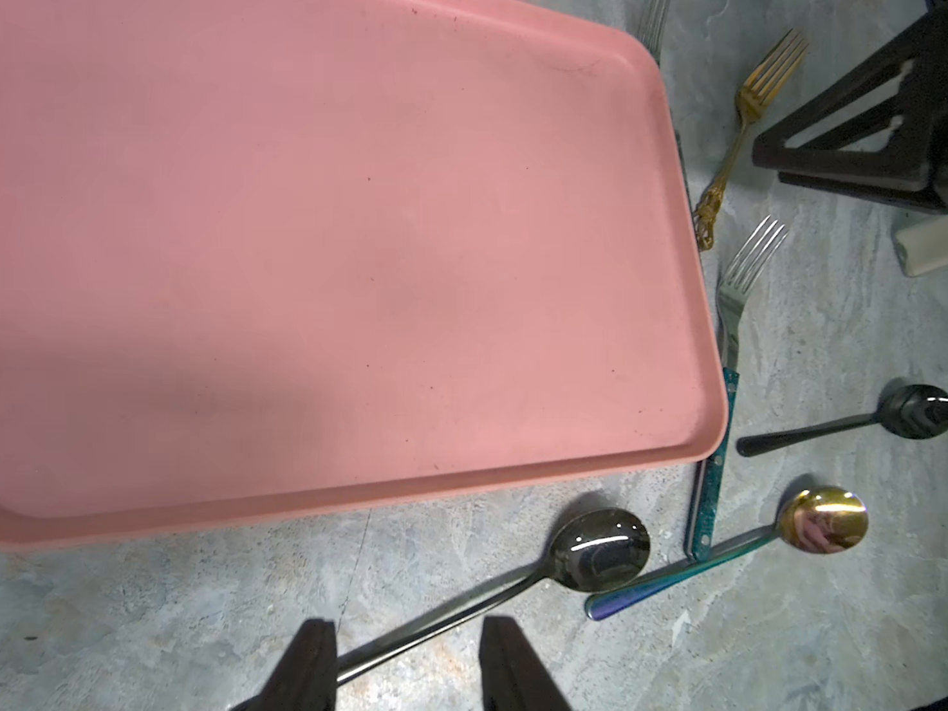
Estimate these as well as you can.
To point right at the pink tray located at (268,268), I need to shift 0.07 m left and 0.04 m up.
Measured along the approach axis, the fingertips are short of the pink tray located at (268,268) by 0.14 m.
Relative to the jaws, the side-to-side position of the black spoon located at (598,547) is 0.09 m right.
Measured from the camera, the black spoon located at (598,547) is 0.21 m away.
